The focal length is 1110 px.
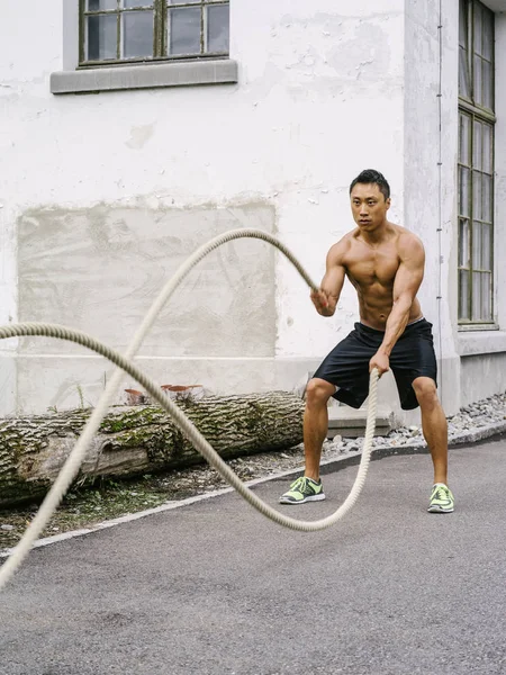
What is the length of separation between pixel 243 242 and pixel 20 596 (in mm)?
5978

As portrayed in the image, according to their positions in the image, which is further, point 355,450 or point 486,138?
point 486,138

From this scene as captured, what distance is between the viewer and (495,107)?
1259 centimetres

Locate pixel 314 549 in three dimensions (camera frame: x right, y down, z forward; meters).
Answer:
(0.29, 1.01, 5.26)

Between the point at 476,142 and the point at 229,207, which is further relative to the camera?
the point at 476,142

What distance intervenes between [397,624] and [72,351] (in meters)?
6.77

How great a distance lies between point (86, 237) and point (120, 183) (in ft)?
1.99

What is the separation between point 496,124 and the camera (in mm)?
12547

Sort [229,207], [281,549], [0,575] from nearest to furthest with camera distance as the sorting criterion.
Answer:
[0,575] < [281,549] < [229,207]

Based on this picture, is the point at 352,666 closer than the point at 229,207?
Yes

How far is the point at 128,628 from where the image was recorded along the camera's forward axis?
3943 mm

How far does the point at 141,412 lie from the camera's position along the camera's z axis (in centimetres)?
727

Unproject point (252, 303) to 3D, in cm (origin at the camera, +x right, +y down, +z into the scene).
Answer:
(-1, -31, 996)

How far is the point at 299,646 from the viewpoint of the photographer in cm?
374

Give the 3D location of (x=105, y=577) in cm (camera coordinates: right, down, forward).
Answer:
(-63, 102, 471)

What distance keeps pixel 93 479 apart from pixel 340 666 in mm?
3341

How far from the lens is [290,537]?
18.3 ft

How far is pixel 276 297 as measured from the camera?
391 inches

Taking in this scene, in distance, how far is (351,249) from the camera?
6.51 m

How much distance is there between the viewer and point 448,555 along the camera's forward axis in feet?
16.8

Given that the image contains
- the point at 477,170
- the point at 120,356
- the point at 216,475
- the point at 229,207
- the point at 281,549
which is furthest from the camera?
the point at 477,170

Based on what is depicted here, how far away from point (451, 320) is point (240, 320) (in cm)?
214

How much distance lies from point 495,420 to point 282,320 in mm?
2483
